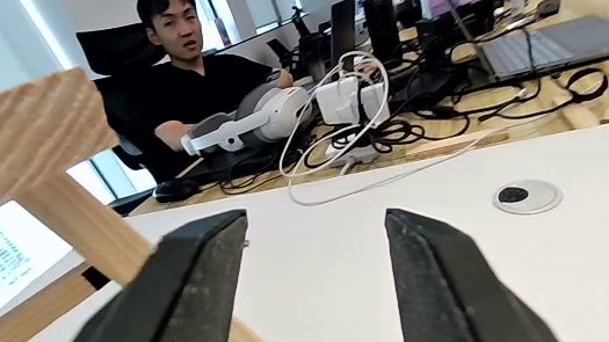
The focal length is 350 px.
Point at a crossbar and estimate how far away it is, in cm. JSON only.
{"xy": [11, 324], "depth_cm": 14.1}
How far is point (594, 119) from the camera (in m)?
0.390
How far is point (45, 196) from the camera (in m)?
0.109
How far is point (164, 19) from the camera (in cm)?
104.5
